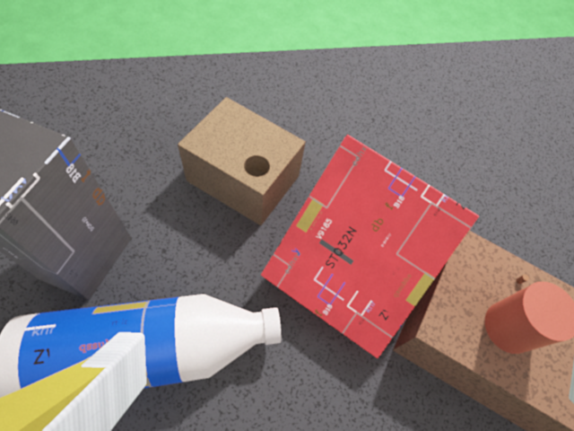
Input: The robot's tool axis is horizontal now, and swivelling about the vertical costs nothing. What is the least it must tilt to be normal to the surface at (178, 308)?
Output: about 58°
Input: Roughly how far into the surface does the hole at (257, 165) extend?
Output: about 2.6 cm
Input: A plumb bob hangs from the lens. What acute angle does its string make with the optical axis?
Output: about 28°
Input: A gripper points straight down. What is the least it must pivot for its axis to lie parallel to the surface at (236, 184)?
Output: about 1°
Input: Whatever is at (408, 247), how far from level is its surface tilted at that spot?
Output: about 39°
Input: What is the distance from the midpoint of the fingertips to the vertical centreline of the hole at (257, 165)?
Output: about 21.6 cm
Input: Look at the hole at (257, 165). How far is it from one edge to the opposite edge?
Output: about 2.5 cm
